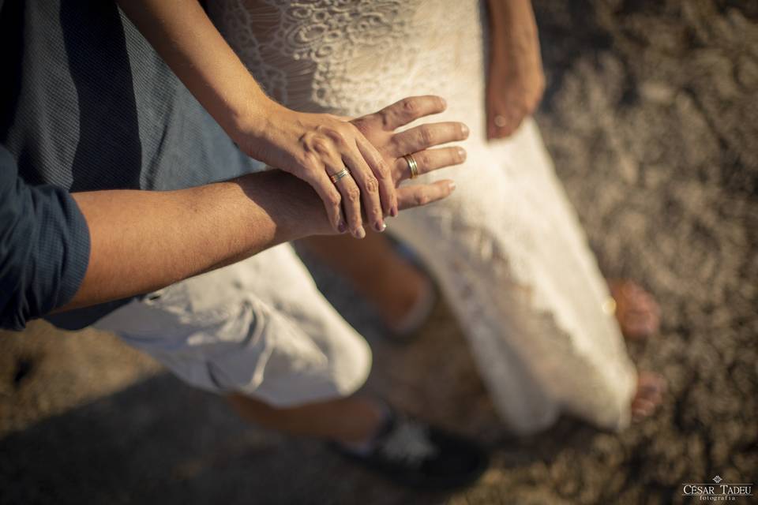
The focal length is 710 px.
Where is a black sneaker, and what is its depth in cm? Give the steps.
Location: (421, 455)
Opposite edges: (332, 444), (487, 465)
Size in pixels = √((487 − 332)² + (465 − 444)²) = 156 px
Physical size ≈ 26.0 cm
Distance = focal length × physical size / size in pixels = 710 × 26.0 / 156 = 118.3 cm
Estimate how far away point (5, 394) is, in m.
1.333
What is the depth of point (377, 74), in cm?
83.3
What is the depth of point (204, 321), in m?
0.809
